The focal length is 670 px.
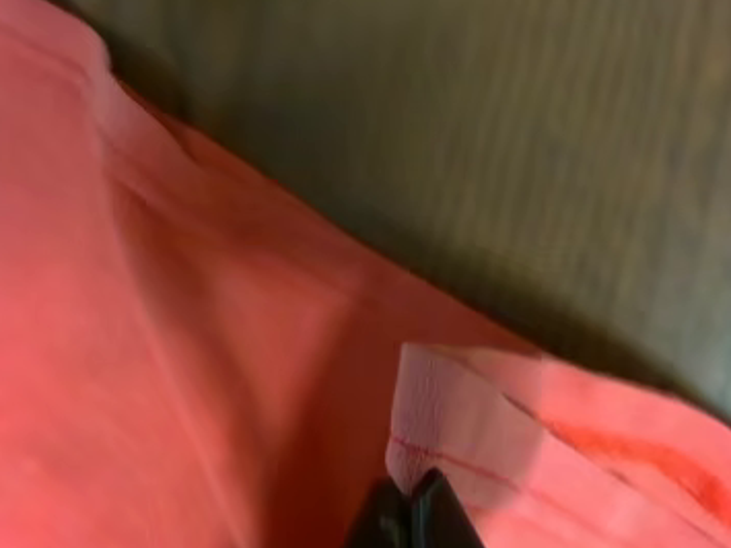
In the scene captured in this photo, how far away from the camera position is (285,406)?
193mm

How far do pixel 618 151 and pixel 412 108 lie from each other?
53 millimetres

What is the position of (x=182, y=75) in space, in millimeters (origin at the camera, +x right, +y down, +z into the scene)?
(-52, -57, 196)

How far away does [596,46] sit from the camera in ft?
0.524

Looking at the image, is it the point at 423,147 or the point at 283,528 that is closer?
the point at 423,147

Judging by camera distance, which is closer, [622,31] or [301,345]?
[622,31]

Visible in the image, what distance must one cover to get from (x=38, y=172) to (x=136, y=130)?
0.128 feet

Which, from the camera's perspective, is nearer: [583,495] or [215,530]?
[583,495]

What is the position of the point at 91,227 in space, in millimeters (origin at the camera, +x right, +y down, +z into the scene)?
(-83, -14, 209)

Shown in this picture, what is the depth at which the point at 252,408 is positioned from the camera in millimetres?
196

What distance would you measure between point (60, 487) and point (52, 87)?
12.6 cm

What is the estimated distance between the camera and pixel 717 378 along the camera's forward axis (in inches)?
6.12

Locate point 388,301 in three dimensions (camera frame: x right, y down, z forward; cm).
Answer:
(0.6, 0.7, 18.0)

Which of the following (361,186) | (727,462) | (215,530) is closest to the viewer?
(727,462)

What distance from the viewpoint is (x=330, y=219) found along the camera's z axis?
185 mm

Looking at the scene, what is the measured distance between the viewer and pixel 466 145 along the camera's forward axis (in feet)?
0.562

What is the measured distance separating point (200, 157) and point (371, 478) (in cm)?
10.3

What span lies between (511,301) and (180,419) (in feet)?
0.346

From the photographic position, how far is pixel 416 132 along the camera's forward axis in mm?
175

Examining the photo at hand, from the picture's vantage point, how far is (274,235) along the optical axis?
0.621 ft

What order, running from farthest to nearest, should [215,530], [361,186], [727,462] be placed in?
[215,530] → [361,186] → [727,462]

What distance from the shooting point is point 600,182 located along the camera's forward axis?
0.161 meters

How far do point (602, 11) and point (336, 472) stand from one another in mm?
140
